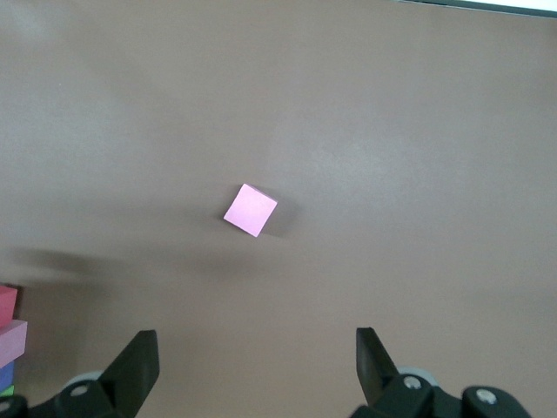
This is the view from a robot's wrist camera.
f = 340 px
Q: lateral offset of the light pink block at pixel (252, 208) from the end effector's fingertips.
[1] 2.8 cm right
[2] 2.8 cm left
[2] 2.8 cm left
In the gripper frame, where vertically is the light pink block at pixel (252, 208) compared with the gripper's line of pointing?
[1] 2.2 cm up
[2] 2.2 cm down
[1] 2.2 cm up
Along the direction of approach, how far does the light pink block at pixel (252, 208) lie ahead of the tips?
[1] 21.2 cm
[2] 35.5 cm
[2] 35.5 cm
